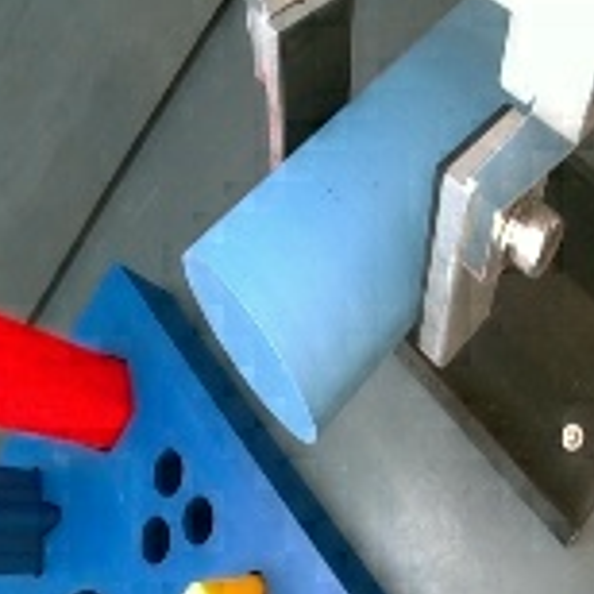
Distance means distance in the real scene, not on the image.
A straight line from the point at (x=44, y=549) to the point at (x=13, y=206) would be 17.8 centimeters long.
The camera sees the point at (x=32, y=426) at a depth of 28.5 centimeters.
Checking the point at (x=13, y=206) against the point at (x=372, y=457), the one with less depth is the point at (x=372, y=457).
Looking at the point at (x=306, y=102) and the point at (x=44, y=549), the one further back is the point at (x=44, y=549).
Of the point at (x=368, y=511) and the point at (x=40, y=233), the lower depth value goes to the point at (x=368, y=511).
The real-world distance between the point at (x=306, y=102) and the point at (x=40, y=233) is approximately 32.2 centimeters.
distance from the point at (x=372, y=457) to the point at (x=32, y=426) is roughly 16.8 centimeters
